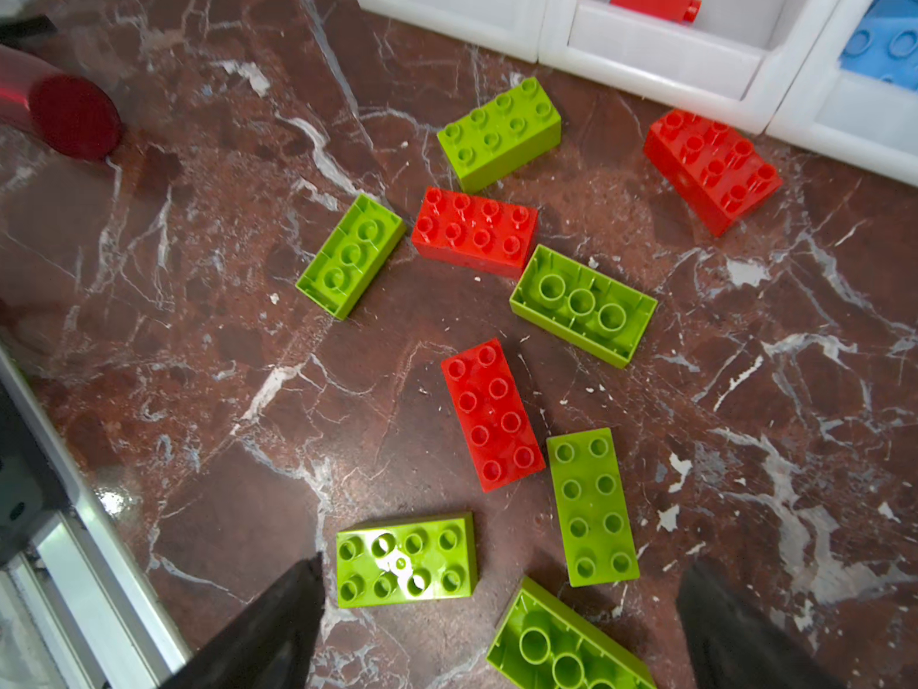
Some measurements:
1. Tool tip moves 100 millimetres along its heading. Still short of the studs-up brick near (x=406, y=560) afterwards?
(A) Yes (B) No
(B)
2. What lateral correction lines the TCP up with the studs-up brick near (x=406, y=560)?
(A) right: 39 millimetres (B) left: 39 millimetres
(B)
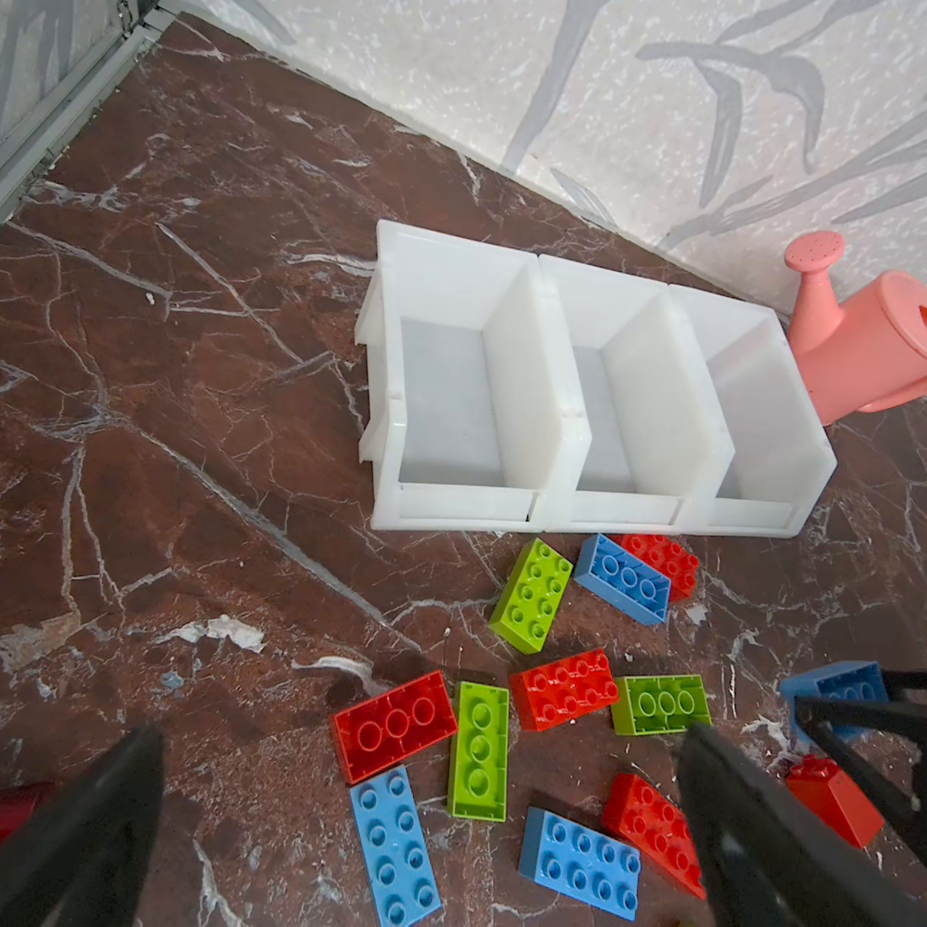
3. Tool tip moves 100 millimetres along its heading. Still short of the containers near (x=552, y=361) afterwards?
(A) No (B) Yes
(B)
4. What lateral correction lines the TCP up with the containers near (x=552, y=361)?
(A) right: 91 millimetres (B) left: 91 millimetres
(A)
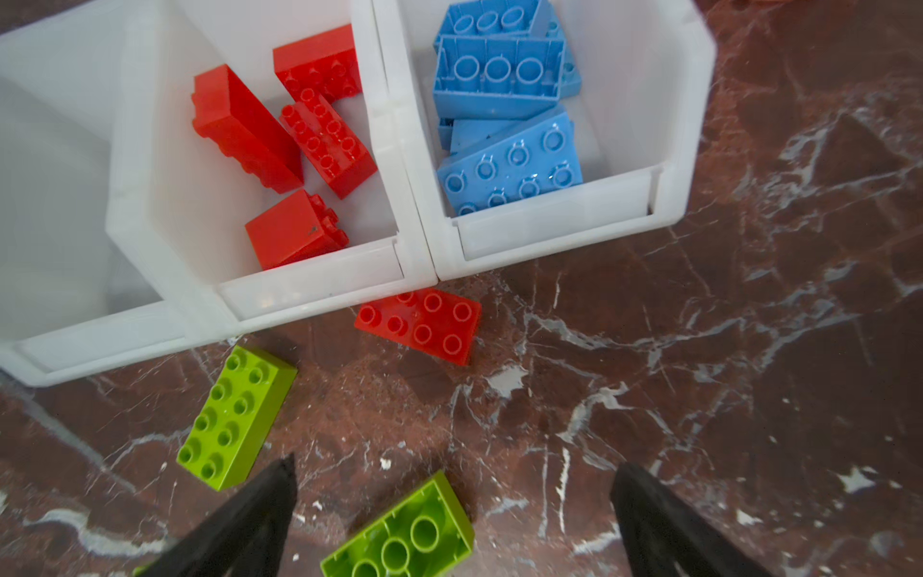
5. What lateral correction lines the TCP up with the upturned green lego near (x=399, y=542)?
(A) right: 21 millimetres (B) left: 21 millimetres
(B)
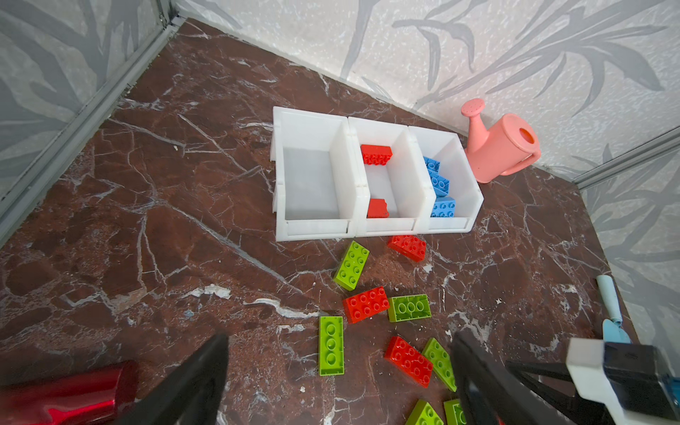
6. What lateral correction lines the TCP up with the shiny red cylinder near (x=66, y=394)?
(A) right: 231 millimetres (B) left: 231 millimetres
(B)
